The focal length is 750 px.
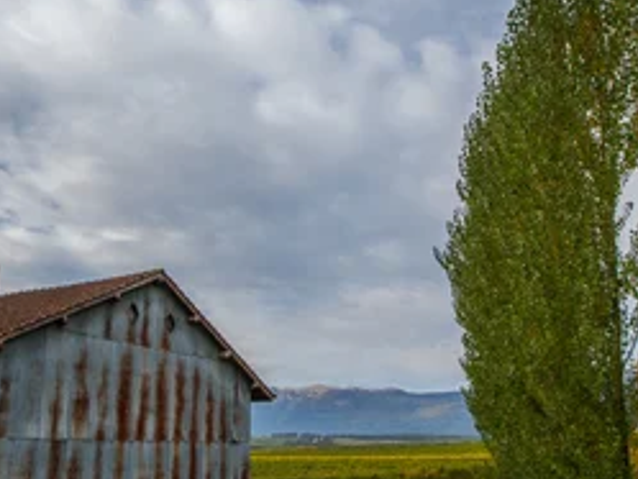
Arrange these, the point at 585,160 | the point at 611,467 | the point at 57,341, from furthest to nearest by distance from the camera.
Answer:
the point at 57,341 → the point at 585,160 → the point at 611,467

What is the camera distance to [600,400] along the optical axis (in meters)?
14.3

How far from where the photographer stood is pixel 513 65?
763 inches

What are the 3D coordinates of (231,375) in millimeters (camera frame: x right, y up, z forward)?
(-3031, -4703, 25790)

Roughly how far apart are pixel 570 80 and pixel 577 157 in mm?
1884

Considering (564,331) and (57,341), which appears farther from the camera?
(57,341)

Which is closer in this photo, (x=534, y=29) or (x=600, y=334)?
(x=600, y=334)

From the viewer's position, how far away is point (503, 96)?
18991mm

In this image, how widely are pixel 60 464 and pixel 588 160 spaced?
15.0 meters

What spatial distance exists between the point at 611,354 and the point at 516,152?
5.23 metres

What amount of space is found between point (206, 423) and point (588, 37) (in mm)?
15984

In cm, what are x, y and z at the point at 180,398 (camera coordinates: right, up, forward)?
(-439, -504, 2355)

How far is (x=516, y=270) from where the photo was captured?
55.4 feet

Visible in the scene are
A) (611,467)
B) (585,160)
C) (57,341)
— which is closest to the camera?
(611,467)

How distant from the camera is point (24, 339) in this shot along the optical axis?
62.2ft

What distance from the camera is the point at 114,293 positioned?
21.3 meters

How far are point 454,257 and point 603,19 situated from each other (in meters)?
9.45

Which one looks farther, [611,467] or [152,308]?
[152,308]

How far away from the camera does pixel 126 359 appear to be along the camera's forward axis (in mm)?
21930

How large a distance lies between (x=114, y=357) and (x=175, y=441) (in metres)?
3.63

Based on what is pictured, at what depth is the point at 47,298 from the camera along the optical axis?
74.5ft

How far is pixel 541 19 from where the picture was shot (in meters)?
18.5

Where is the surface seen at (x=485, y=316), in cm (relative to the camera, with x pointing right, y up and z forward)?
(439, -206, 2018)
